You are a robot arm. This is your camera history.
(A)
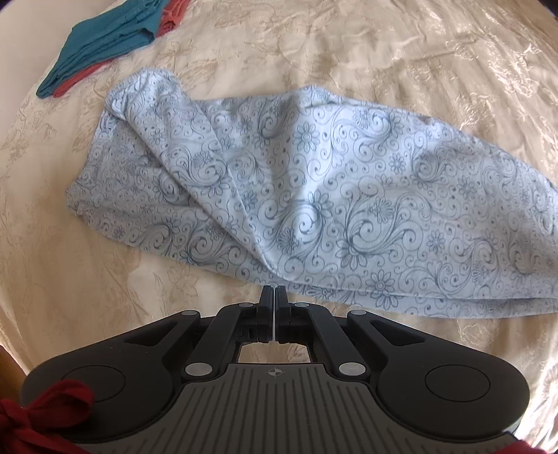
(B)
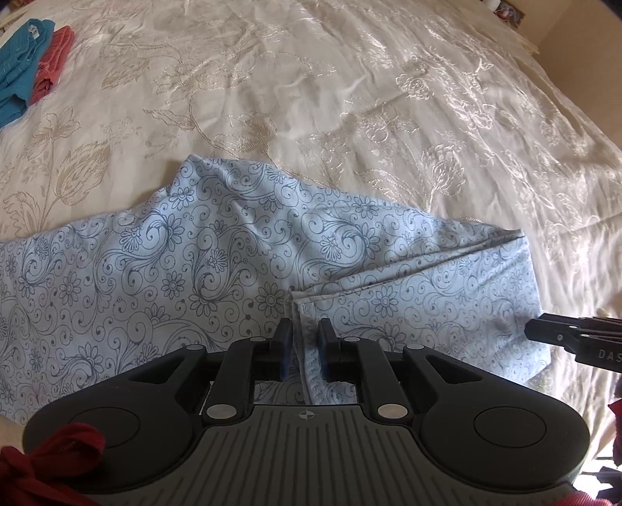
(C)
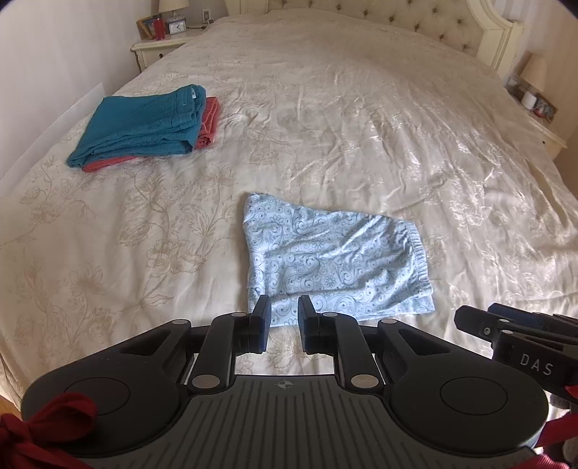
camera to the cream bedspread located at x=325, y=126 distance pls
0.567 meters

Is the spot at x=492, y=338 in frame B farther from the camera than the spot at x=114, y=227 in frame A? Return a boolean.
False

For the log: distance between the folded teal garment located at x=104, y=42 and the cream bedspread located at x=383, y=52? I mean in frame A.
0.451 meters

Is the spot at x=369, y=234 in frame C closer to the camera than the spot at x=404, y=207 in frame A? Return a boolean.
False

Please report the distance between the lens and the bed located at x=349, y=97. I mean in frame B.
0.263 meters

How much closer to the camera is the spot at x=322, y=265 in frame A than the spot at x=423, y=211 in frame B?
0.054 meters

